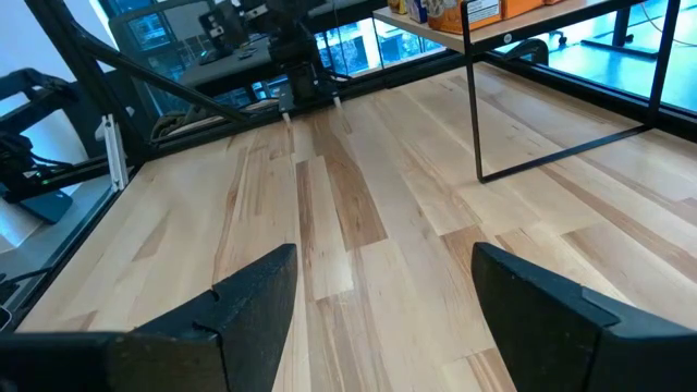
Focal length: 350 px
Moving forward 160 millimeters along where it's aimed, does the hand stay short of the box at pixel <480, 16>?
Yes.
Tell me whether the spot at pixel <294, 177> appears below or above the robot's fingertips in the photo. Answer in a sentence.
The spot at pixel <294, 177> appears above the robot's fingertips in the photo.
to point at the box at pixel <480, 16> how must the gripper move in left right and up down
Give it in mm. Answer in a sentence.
The lateral and vertical move bringing the gripper in line with the box at pixel <480, 16> is 106 millimeters right and 98 millimeters up.
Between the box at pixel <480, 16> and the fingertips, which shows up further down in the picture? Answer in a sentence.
The fingertips are further down in the picture.
